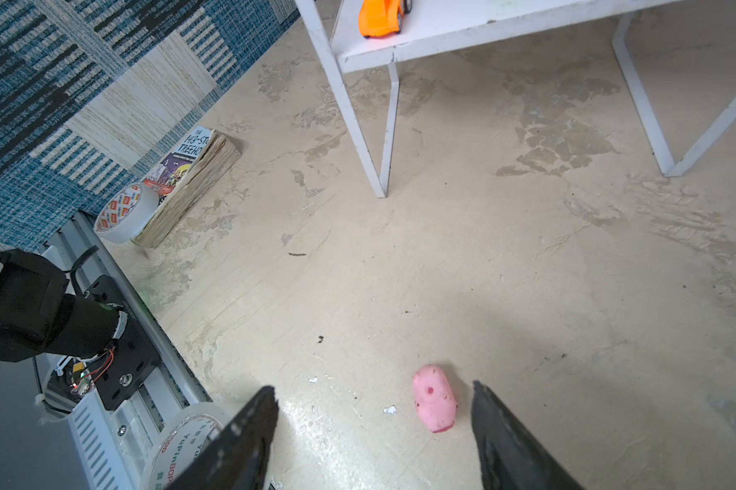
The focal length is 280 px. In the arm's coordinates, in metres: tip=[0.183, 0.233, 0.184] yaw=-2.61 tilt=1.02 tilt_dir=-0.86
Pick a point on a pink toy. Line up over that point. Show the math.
Pink toy: pixel (435, 402)
Spot straight below the gripper: (424, 413)
Gap right in the image ≈ 0.010 m
Gap up in the image ≈ 0.007 m
Image right, in the arm's axes = (cos(yaw), sin(yaw)) = (cos(-2.61), sin(-2.61)) = (-0.862, -0.507)
Image up, in the arm's axes = (-sin(yaw), cos(yaw)) = (0.507, -0.862)
Move = gap right × image right + gap up × image up = 0.010 × (-0.862, -0.507) + 0.007 × (0.507, -0.862) = (-0.005, -0.011) m
New position = tip + move = (0.183, 0.233) + (-0.005, -0.011) = (0.178, 0.222) m
Length of the move = √((-0.005)² + (-0.011)²) = 0.012 m
Already lined up (within 0.02 m)? 0.012 < 0.02, so yes
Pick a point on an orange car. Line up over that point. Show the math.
Orange car: pixel (371, 19)
Spot straight below the gripper: (424, 413)
Gap right in the image ≈ 0.005 m, after correcting for the viewing angle (in raw pixels, the point is left of the landing spot)
Gap up in the image ≈ 0.220 m
Image right, in the arm's axes = (cos(yaw), sin(yaw)) = (cos(-2.61), sin(-2.61)) = (-0.862, -0.507)
Image up, in the arm's axes = (-sin(yaw), cos(yaw)) = (0.507, -0.862)
Move = gap right × image right + gap up × image up = 0.005 × (-0.862, -0.507) + 0.220 × (0.507, -0.862) = (0.107, -0.192) m
New position = tip + move = (0.183, 0.233) + (0.107, -0.192) = (0.290, 0.041) m
Length of the move = √(0.107² + (-0.192)²) = 0.220 m
Already lined up (within 0.02 m)? 0.220 ≥ 0.02, so no
